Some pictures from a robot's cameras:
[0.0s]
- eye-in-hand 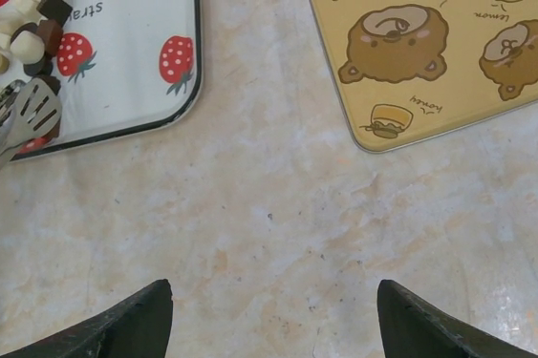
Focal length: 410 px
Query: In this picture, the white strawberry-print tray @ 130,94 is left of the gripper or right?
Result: Left, judging by the image.
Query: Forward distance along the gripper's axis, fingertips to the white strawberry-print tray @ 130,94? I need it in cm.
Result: Estimated 29 cm.
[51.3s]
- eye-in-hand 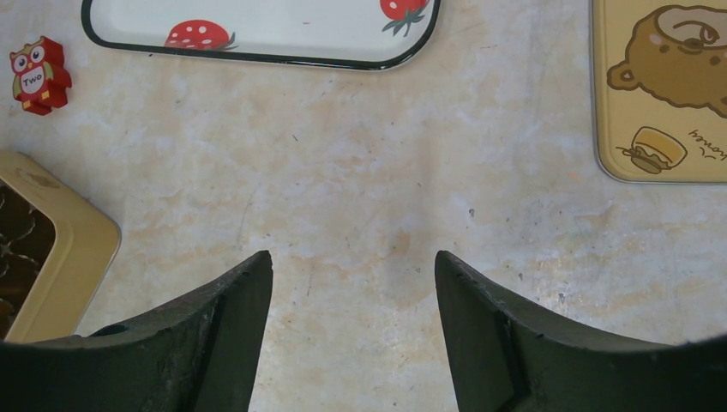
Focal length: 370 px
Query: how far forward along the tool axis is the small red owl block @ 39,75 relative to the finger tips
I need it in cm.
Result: Approximately 26 cm.
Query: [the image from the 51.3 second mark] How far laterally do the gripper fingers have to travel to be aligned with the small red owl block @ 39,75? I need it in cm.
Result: Just about 32 cm to the left.
